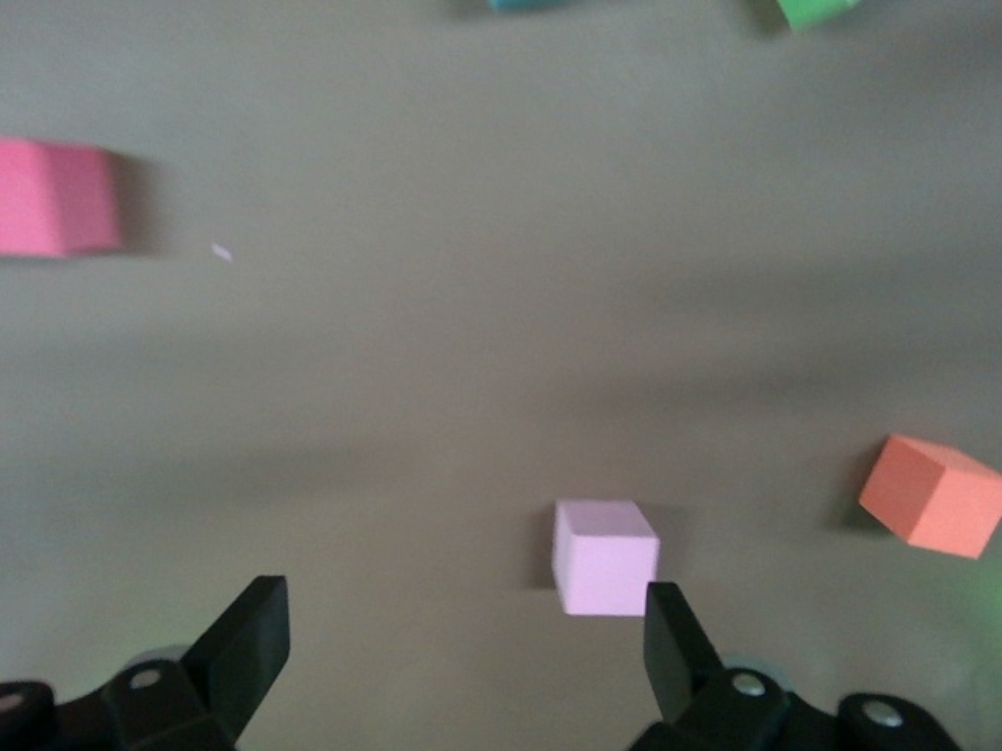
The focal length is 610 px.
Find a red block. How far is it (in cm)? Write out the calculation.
Location: (55, 194)
Edges: (61, 144), (61, 255)
Apparent size = 255 - 144 = 111 px
Physical size ≈ 6.2 cm
Depth = focal length * physical size / apparent size = 610 * 6.2 / 111 = 34.1 cm
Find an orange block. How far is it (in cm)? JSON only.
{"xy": [935, 493], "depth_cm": 41.4}
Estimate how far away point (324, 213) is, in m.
0.390
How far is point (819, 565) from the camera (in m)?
0.495
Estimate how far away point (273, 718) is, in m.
0.504
